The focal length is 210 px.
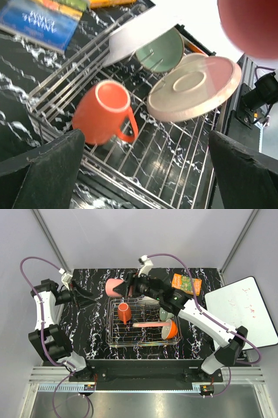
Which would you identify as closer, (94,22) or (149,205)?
(149,205)

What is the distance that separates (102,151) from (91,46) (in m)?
0.275

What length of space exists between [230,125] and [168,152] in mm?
259

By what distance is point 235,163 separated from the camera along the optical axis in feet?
0.338

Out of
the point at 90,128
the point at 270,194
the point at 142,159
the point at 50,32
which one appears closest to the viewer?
the point at 270,194

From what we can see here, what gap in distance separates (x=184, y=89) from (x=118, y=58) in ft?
0.476

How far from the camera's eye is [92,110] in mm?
325

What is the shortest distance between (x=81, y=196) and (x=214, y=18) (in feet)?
2.309

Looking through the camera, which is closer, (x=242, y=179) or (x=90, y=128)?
(x=242, y=179)

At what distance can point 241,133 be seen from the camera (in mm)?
630

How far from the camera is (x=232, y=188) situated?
0.106 m

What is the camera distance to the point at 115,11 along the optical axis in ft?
2.193

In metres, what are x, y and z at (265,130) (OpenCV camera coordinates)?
(0.427, 0.089, 0.695)

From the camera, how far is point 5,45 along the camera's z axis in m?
0.445

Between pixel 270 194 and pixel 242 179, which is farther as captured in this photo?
pixel 242 179

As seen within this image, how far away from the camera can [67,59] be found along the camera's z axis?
495mm

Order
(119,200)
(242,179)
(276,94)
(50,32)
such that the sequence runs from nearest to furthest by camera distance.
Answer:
(242,179) < (119,200) < (50,32) < (276,94)

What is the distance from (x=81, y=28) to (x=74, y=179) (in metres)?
0.511

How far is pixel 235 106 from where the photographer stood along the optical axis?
678mm

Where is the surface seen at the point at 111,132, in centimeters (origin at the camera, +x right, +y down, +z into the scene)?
(-4.7, 4.9, 36.8)

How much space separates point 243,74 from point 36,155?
34.28 inches

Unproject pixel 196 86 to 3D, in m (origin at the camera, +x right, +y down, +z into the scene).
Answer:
(0.112, -0.035, 0.415)

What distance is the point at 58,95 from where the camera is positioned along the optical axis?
0.438 meters
